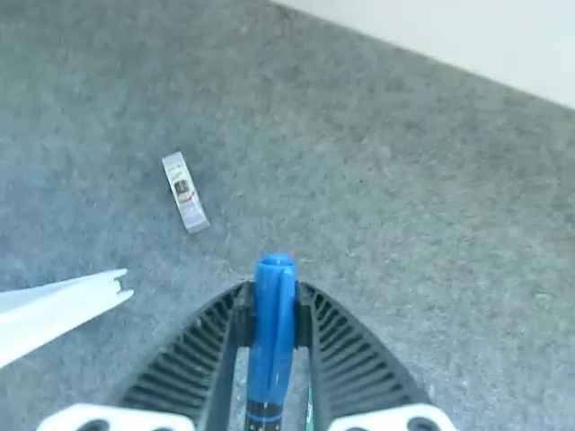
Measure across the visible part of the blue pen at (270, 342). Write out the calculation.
Real size ≈ 1.2 cm
Edges: (254, 341), (294, 344)
Apparent size = sqrt((294 - 254)^2 + (344 - 341)^2) = 40 px
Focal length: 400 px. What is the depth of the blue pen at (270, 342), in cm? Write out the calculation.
Depth = focal length * real size / apparent size = 400 * 1.2 / 40 = 12.0 cm
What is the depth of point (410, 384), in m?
0.09
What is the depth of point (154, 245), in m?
0.30
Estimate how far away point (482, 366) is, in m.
0.27
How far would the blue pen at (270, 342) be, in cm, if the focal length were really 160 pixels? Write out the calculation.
Depth = focal length * real size / apparent size = 160 * 1.2 / 40 = 4.8 cm
